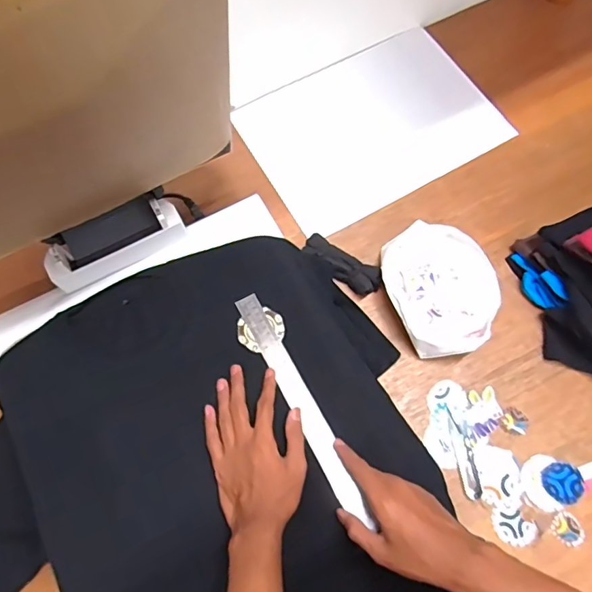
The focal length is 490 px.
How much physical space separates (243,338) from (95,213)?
0.259 meters

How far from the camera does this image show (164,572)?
0.607 metres

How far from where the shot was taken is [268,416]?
56.6 centimetres

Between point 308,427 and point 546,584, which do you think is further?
point 308,427

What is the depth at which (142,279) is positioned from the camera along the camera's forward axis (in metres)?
0.661

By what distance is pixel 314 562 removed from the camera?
0.655 meters

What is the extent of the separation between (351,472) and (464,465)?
0.714 ft

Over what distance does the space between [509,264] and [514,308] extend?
71 mm

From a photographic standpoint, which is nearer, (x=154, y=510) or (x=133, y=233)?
(x=154, y=510)

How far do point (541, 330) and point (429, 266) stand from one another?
188 millimetres

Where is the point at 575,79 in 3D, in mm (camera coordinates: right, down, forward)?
(526, -408, 912)

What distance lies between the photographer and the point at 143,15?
360 millimetres

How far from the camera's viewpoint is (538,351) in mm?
719

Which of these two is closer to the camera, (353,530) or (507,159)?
(353,530)

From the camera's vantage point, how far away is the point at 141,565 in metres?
0.597

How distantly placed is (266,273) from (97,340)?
0.786 feet

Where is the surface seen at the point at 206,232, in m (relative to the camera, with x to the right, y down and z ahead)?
(-0.127, -0.090, 0.690)

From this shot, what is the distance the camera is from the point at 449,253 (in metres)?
0.751

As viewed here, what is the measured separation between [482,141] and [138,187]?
0.600 metres

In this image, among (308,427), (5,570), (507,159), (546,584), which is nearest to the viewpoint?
(546,584)

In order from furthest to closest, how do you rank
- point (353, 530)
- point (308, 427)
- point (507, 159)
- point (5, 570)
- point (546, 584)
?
point (507, 159)
point (5, 570)
point (308, 427)
point (353, 530)
point (546, 584)

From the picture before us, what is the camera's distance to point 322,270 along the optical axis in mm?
718

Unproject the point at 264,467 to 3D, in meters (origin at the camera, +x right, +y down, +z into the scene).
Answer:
(-0.034, 0.187, 0.534)
